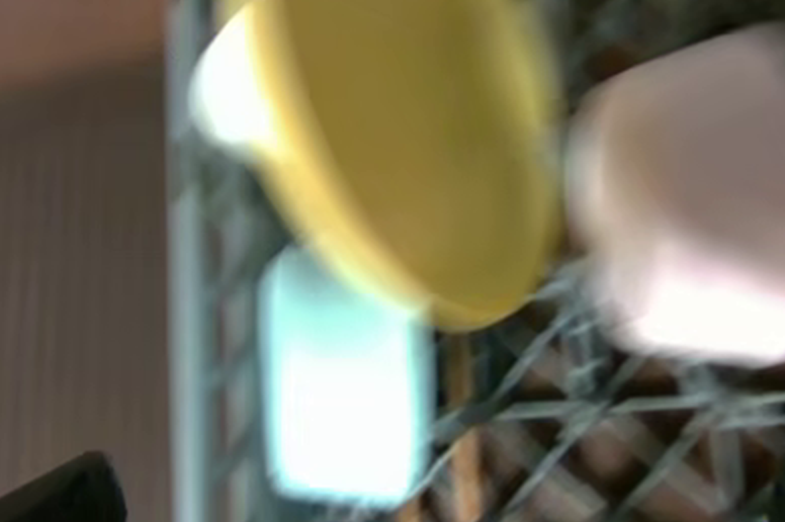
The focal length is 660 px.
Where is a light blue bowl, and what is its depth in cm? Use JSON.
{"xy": [338, 401], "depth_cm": 23.5}
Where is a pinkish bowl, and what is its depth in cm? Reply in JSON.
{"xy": [713, 189], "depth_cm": 18.8}
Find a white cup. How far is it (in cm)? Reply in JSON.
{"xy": [223, 88], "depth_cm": 27.7}
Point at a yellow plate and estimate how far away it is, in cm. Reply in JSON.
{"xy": [379, 88], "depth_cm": 21.0}
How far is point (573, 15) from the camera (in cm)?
33.1
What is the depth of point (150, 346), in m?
0.40
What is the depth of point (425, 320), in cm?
23.4
